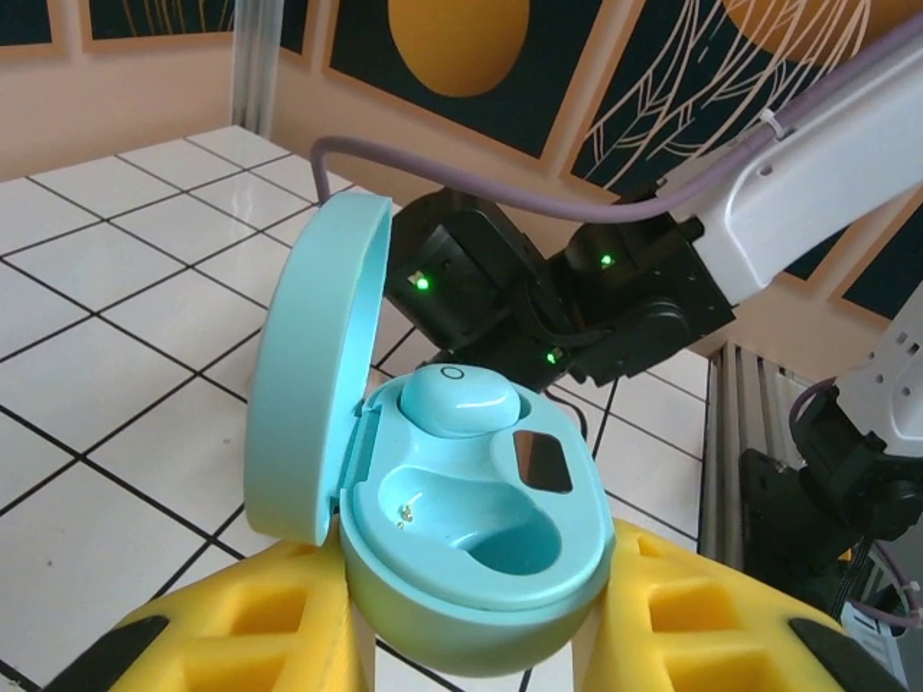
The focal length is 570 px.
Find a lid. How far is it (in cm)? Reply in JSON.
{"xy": [310, 381], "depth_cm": 7.3}
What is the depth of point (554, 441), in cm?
9.7
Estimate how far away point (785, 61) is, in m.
0.575
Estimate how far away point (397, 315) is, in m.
0.561
